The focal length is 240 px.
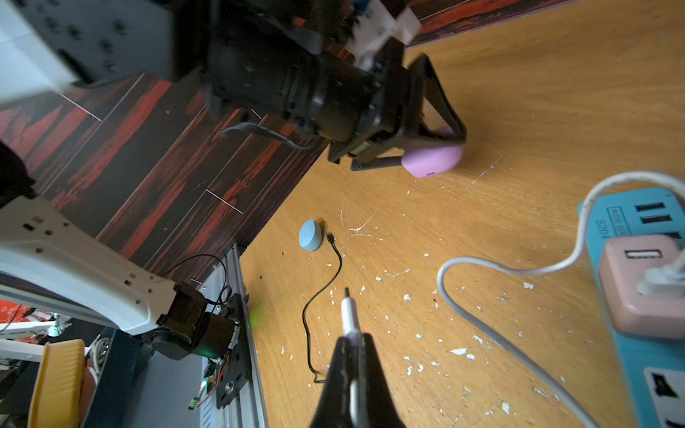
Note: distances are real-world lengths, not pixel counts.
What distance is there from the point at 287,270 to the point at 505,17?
619 mm

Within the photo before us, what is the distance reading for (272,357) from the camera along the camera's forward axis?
364 mm

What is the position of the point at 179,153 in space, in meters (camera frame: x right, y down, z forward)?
(-0.400, -0.129, 0.570)

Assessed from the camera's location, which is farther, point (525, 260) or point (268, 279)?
point (268, 279)

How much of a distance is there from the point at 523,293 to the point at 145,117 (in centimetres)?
71.5

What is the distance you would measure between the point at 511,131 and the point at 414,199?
0.142 metres

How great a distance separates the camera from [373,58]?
0.190 metres

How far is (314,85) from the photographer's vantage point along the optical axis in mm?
167

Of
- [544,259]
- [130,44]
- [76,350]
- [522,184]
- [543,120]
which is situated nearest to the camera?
[130,44]

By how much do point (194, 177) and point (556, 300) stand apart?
70.3 cm

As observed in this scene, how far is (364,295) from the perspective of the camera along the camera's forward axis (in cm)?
31.6

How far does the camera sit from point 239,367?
0.379m

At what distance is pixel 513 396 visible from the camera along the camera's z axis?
0.591ft

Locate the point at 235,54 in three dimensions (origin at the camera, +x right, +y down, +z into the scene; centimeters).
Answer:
(-7.0, -9.2, 15.0)

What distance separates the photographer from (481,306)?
0.737 feet

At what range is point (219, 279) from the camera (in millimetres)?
636

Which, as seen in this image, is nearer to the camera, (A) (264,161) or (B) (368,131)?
(B) (368,131)

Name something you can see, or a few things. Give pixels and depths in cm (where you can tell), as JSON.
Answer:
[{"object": "pink charger block", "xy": [638, 282]}, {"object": "white plug", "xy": [350, 311], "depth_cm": 10.2}, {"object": "blue power strip", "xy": [630, 218], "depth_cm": 16.8}, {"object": "pink headset case", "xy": [434, 161], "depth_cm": 23.2}]
